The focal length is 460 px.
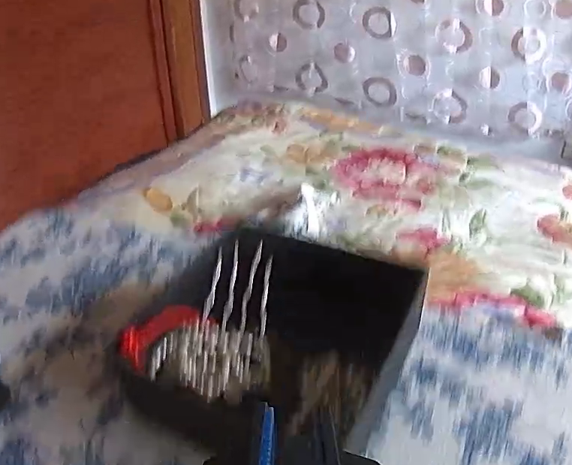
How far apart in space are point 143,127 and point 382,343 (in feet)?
3.90

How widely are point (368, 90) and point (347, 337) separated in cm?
193.0

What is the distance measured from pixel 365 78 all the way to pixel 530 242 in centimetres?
136.3

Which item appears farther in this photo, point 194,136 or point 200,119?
point 200,119

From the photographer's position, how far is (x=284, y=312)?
0.29 m

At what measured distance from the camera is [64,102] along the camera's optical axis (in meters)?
1.00

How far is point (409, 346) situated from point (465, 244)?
66.3 cm

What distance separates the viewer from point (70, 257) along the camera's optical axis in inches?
14.99

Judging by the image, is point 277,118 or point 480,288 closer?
point 480,288

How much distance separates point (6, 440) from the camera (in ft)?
0.72

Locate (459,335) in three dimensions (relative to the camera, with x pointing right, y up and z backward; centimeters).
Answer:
(11.1, -6.3, -27.6)

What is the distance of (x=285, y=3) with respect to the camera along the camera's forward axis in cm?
197.4

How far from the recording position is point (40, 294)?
338mm

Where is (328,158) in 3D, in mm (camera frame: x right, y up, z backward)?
(110, 195, -1208)

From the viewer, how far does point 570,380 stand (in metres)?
0.23

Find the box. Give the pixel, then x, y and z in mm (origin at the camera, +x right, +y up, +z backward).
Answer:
(295,340), at (5, -63, -266)

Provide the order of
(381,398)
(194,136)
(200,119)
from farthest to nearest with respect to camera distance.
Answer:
1. (200,119)
2. (194,136)
3. (381,398)

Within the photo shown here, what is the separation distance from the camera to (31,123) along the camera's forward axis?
92.4cm
